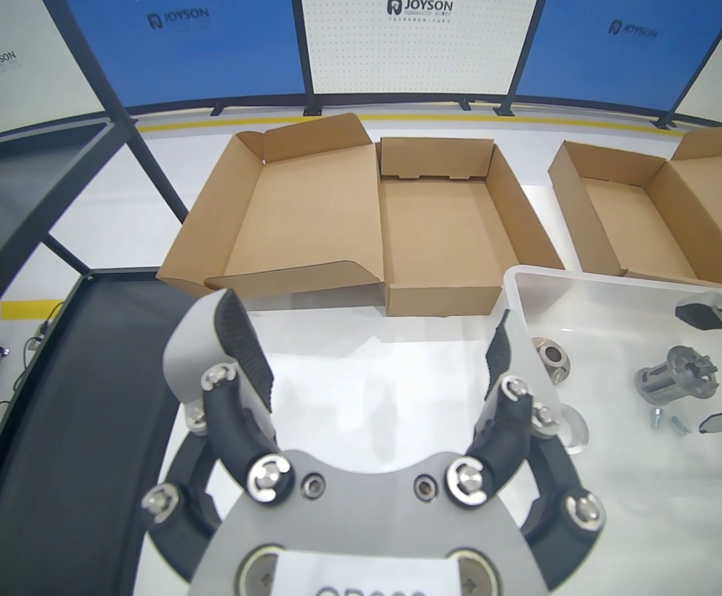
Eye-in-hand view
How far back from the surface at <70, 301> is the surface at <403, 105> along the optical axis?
about 117.2 centimeters
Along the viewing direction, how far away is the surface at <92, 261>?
about 107.5 centimeters
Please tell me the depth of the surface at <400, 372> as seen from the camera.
about 31.6 centimeters
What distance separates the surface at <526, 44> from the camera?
about 138.9 centimeters
